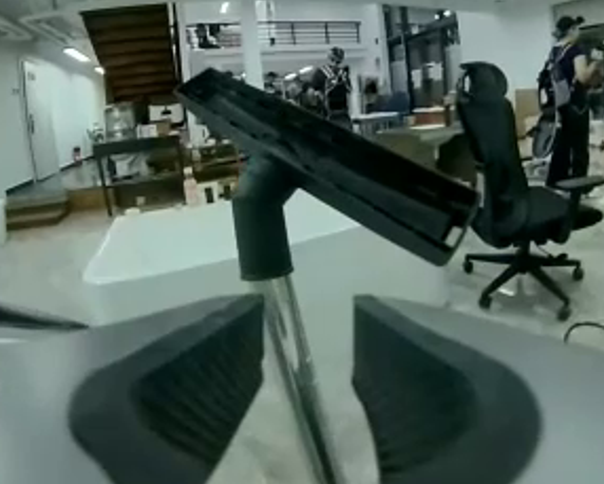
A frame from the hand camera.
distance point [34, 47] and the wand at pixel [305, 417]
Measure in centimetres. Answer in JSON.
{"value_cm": 655.0}
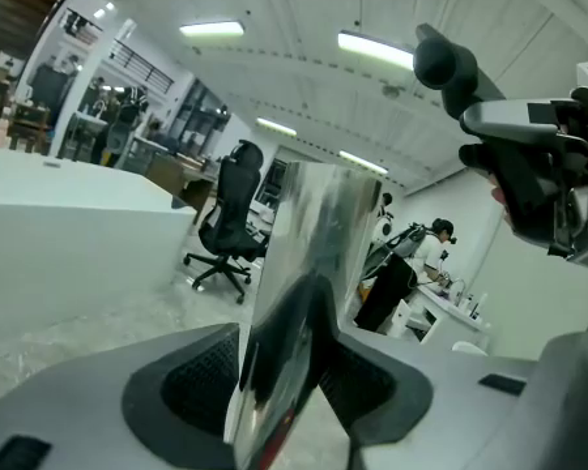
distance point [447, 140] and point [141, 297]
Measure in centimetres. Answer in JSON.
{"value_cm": 408.8}
